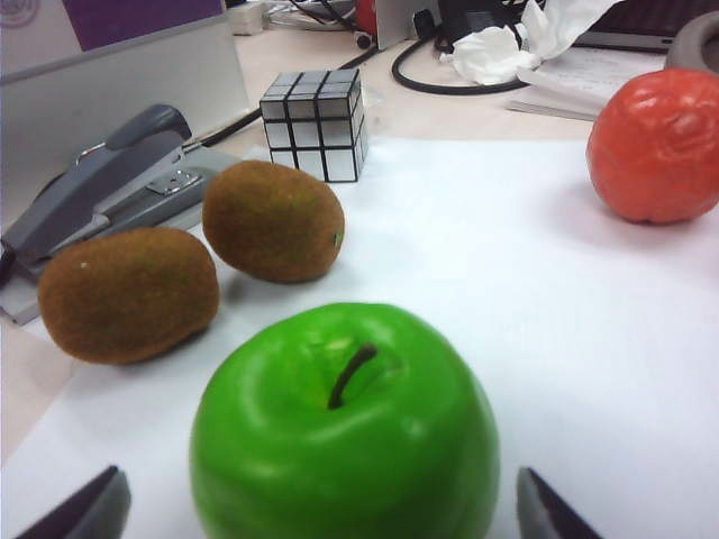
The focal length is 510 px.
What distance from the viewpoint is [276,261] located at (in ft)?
0.797

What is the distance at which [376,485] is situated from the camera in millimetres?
105

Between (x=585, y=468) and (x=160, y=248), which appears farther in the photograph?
(x=160, y=248)

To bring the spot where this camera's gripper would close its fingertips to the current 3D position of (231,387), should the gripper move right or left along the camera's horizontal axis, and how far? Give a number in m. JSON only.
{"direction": "left", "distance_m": 0.024}

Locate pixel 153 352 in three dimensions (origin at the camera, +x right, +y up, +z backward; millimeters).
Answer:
(-92, -35, -219)

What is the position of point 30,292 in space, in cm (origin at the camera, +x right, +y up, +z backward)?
(-17.8, -1.2, -27.0)

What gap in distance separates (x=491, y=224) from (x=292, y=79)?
0.170 meters

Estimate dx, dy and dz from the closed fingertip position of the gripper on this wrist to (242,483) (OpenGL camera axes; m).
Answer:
(-0.018, -0.008, -0.015)

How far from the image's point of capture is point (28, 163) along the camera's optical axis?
333mm

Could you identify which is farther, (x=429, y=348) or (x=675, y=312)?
(x=675, y=312)

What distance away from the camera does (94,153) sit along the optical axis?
0.293 m

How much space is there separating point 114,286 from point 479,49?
40.9 centimetres

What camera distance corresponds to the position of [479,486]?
122mm

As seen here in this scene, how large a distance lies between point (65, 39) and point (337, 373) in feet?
1.046

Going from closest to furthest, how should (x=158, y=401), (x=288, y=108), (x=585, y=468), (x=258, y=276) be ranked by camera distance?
(x=585, y=468), (x=158, y=401), (x=258, y=276), (x=288, y=108)

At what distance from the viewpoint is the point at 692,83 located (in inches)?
9.42

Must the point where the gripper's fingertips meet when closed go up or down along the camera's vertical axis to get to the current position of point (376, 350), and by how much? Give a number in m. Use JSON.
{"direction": "up", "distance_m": 0.019}

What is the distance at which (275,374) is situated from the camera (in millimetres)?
125

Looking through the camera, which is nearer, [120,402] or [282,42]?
[120,402]

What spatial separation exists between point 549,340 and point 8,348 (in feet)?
0.822

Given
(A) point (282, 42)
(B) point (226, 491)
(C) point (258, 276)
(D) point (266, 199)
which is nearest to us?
(B) point (226, 491)

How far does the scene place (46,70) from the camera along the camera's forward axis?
32.0 centimetres

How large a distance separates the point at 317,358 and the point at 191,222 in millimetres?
221

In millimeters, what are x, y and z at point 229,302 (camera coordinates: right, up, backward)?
(-70, -16, -257)

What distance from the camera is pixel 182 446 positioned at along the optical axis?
0.632 ft

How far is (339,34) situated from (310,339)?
631mm

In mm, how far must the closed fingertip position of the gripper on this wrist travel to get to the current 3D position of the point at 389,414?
24
